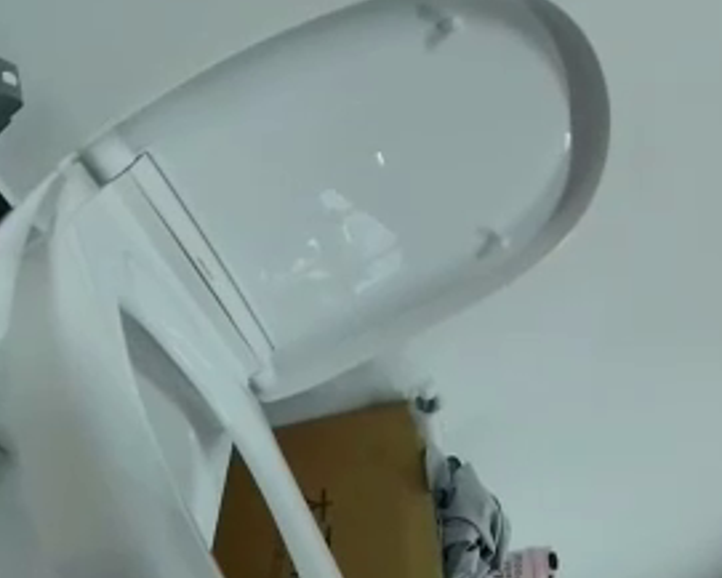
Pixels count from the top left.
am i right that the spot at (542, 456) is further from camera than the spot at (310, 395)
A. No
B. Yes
B.
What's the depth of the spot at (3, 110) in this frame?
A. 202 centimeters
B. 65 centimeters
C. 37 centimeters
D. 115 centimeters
C.
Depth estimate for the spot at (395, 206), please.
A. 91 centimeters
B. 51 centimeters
B.
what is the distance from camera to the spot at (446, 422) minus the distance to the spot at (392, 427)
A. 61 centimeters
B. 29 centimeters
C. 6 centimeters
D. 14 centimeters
D.
